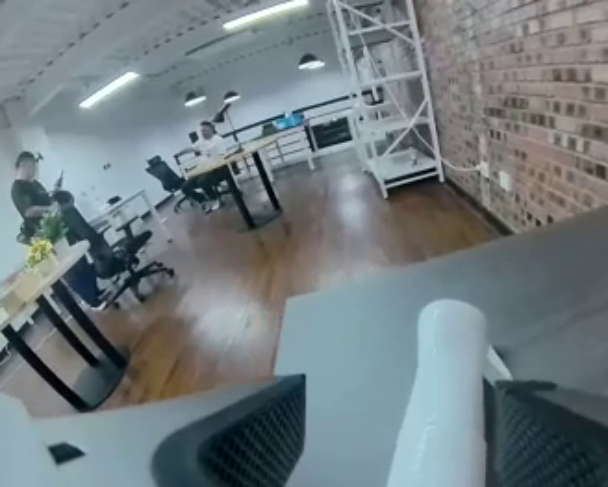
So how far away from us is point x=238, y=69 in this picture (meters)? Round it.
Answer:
roughly 4.79 meters
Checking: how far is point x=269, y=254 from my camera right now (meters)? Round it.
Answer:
roughly 2.44 meters
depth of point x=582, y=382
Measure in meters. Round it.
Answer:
roughly 0.13 meters
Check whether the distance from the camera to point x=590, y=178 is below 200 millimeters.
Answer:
nope
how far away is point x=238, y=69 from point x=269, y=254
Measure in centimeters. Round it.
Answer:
roughly 411 centimeters
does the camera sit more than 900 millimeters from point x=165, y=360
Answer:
yep
